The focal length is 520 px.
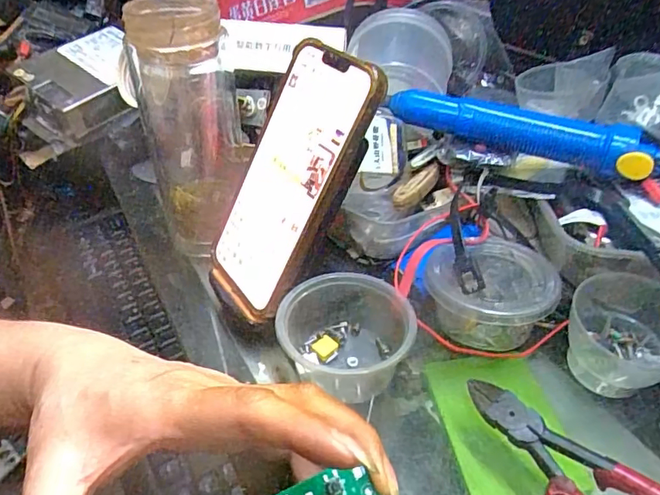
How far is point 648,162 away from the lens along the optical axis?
311mm

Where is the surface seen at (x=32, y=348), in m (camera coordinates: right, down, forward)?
(-0.155, 0.053, 0.270)

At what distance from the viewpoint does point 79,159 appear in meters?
0.540

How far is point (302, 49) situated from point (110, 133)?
28.0 centimetres

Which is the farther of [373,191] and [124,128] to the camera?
[124,128]

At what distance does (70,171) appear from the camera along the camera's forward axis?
21.76 inches

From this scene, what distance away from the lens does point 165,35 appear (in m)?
0.304

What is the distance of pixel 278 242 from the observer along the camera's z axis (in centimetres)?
31.7

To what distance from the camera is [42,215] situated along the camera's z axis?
590 mm

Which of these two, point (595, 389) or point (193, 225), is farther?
point (193, 225)

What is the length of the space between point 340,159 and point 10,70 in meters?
0.432

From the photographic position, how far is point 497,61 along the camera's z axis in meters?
0.452

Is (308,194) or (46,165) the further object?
(46,165)

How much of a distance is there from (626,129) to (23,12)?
2.454ft

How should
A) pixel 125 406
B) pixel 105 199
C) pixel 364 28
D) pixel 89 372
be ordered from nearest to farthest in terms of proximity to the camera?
1. pixel 125 406
2. pixel 89 372
3. pixel 364 28
4. pixel 105 199

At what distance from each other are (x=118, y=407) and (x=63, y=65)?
1.517 ft

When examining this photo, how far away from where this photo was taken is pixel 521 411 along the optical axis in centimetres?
27.4

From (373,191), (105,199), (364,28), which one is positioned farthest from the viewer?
(105,199)

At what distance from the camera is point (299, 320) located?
33.9cm

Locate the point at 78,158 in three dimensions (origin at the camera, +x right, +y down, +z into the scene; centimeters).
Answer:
(-26.1, -9.3, 53.9)

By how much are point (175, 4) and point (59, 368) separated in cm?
23.1

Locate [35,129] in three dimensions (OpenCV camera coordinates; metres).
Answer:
(-0.302, -0.121, 0.532)

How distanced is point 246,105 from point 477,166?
20.1cm
